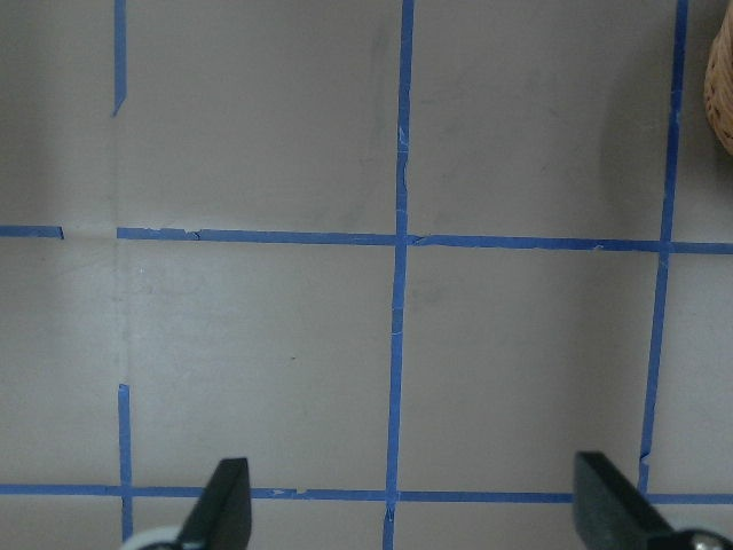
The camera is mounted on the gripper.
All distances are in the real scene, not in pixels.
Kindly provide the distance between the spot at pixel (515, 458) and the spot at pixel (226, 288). 0.31 metres
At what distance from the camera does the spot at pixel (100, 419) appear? 0.49 metres
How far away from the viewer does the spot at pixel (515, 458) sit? 0.50 metres
